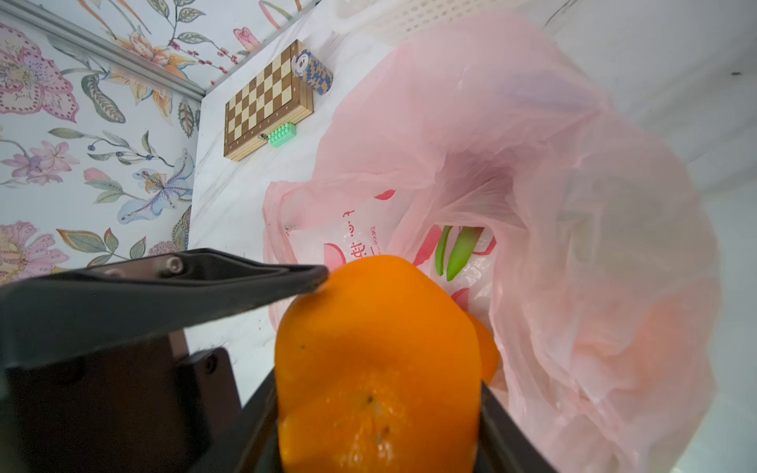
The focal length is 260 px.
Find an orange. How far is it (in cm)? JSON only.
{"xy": [377, 368], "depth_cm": 6.9}
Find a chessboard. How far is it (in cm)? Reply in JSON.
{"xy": [272, 102], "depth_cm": 47.1}
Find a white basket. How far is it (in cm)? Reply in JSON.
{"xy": [390, 18], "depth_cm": 26.4}
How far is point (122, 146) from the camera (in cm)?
64.0
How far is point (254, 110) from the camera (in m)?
0.505
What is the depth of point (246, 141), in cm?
51.1
